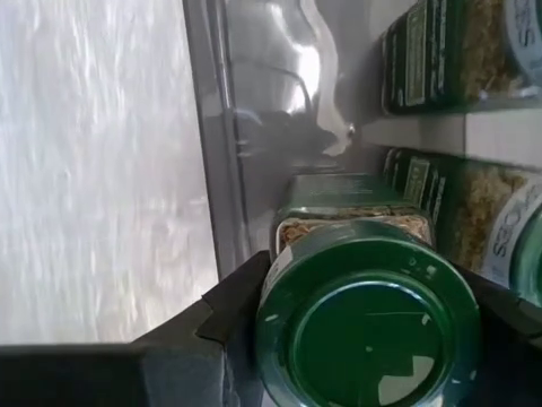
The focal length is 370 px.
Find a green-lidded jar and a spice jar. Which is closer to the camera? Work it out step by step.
Green-lidded jar: pixel (368, 317), depth ≈ 7.0 cm
Spice jar: pixel (483, 54), depth ≈ 9.9 cm
Compare the depths: 7.0 < 9.9
Closer to the camera: green-lidded jar
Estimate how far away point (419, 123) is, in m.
0.19
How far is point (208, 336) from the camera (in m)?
0.06
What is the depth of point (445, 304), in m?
0.07
